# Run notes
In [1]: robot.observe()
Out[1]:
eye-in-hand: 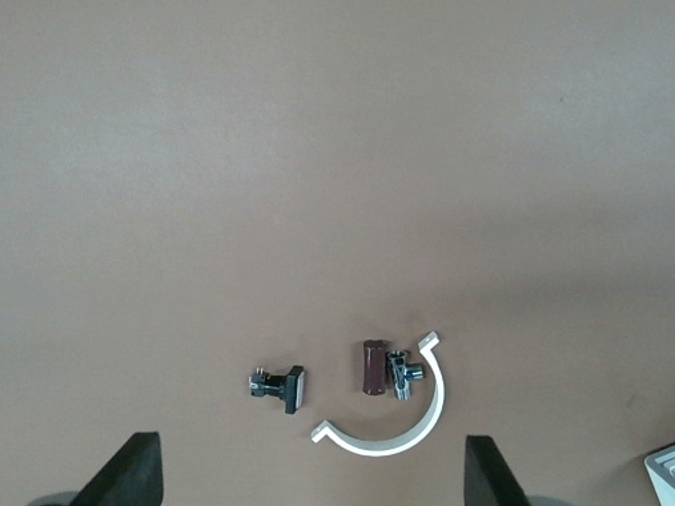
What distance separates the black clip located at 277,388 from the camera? 61.3 centimeters
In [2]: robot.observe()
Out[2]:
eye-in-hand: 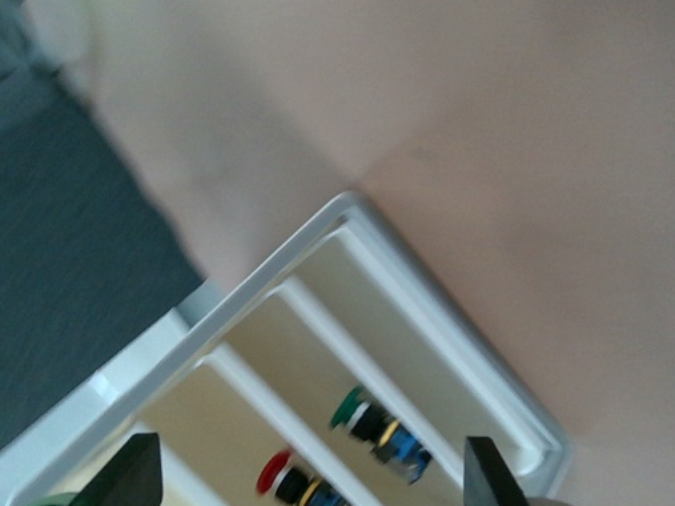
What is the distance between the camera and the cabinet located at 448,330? 40.2 centimeters
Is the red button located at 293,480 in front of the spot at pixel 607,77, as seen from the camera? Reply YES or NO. NO
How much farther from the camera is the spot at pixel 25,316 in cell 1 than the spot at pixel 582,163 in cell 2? 37.0 centimeters
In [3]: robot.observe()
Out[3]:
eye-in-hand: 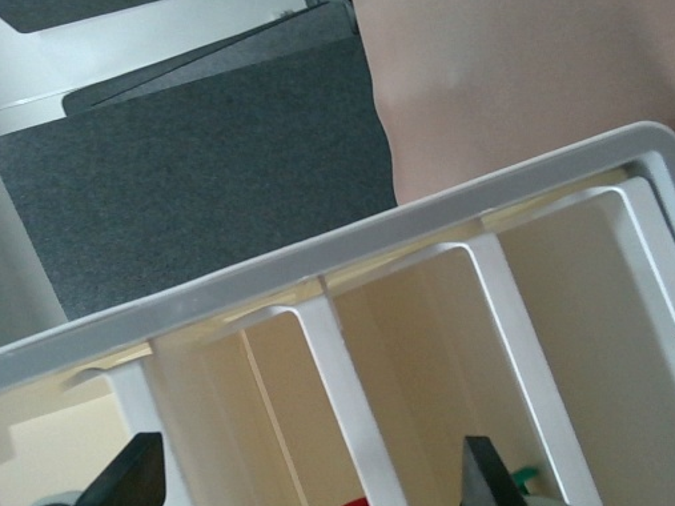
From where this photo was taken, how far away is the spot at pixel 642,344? 22.7 centimeters
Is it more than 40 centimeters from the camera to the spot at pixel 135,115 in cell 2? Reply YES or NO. YES
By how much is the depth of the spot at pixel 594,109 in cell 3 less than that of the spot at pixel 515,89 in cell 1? 33.8 centimeters
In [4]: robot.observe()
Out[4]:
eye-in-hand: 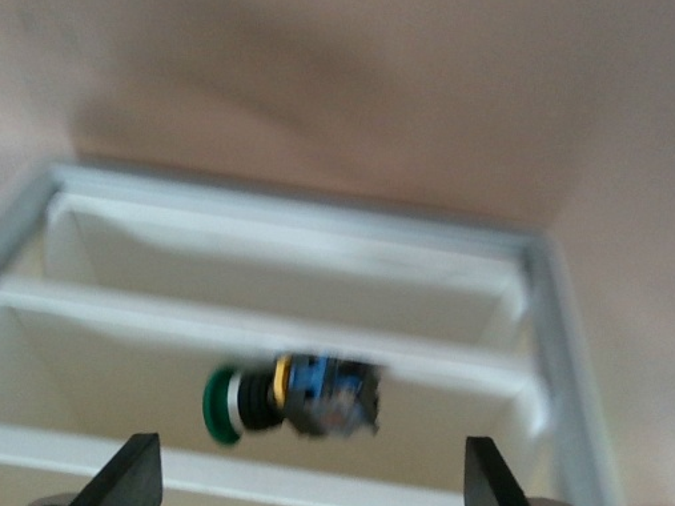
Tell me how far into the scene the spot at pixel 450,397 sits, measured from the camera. 23.8 centimeters
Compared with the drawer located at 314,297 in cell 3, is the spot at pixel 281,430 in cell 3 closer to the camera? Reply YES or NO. NO
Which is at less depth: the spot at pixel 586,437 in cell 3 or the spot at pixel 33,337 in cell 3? the spot at pixel 33,337 in cell 3
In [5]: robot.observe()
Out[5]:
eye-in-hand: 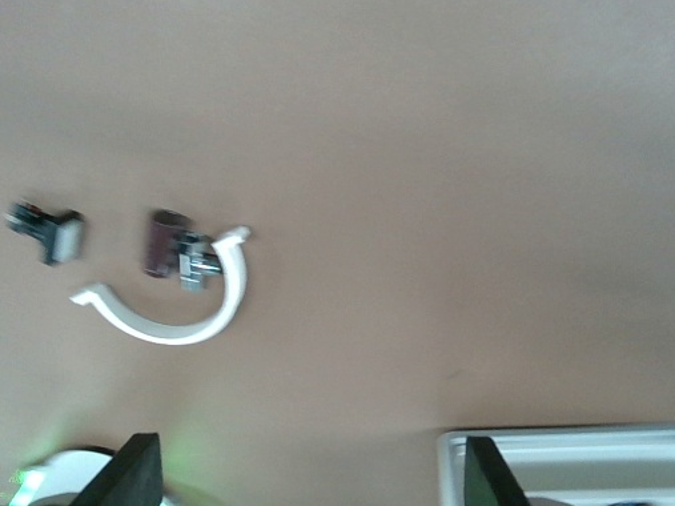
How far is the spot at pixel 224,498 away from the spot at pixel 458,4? 63.2 centimeters
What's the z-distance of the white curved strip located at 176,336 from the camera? 54.2 centimeters
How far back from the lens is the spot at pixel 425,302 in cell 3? 22.6 centimeters
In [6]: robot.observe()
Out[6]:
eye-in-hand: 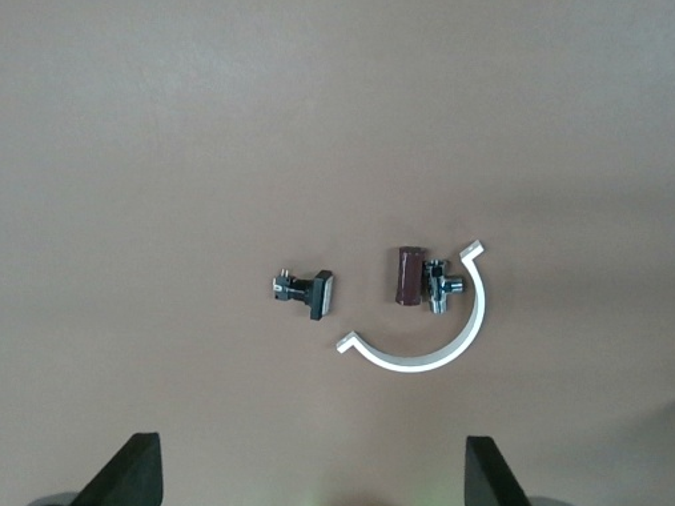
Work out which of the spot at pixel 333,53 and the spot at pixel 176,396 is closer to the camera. the spot at pixel 333,53
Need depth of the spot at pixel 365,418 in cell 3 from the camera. 17.4 centimeters
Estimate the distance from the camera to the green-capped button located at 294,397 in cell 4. 22.3 centimeters
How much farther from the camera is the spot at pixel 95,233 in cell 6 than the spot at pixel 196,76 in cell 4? 35.3 centimeters
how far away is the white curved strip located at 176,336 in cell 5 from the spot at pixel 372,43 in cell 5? 34.6 centimeters
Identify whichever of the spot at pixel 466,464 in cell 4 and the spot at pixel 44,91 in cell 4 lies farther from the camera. the spot at pixel 44,91 in cell 4
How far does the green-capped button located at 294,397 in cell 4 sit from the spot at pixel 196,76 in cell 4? 15.4 centimeters
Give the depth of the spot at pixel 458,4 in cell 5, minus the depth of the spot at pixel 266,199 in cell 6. -17.5 centimeters
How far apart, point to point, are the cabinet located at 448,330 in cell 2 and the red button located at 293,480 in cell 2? 16.3 centimeters
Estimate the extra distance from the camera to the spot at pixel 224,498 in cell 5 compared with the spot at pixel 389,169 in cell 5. 21.3 centimeters
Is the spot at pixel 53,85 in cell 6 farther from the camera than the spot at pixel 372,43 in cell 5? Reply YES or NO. YES
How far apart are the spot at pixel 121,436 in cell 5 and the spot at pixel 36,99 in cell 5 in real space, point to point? 40.5 centimeters
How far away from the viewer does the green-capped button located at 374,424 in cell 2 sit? 38.1 centimeters
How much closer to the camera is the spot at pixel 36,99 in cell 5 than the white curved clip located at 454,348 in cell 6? 11.9 centimeters
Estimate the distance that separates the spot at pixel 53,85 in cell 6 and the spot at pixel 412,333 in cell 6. 47.8 centimeters
